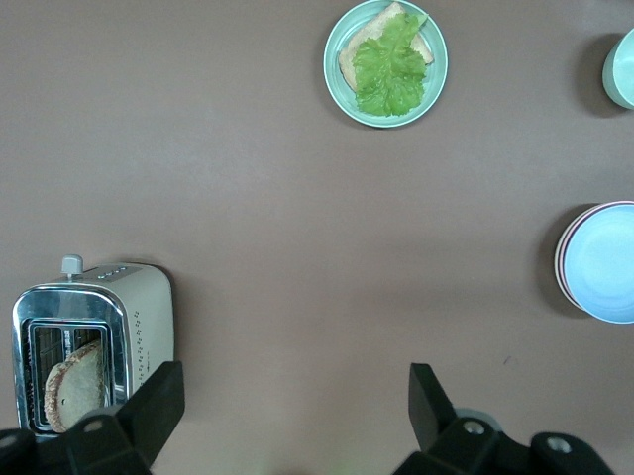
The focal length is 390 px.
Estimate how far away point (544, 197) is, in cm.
65.8
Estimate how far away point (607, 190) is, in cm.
65.8
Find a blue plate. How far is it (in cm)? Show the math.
Location: (606, 264)
Edge pixels: (598, 211), (598, 318)
Span in the image = 318 - 211 = 107 px
Physical span ~ 18.2 cm
Distance = focal length * physical span / span in the image = 390 * 18.2 / 107 = 66.3 cm
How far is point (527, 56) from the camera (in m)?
0.63
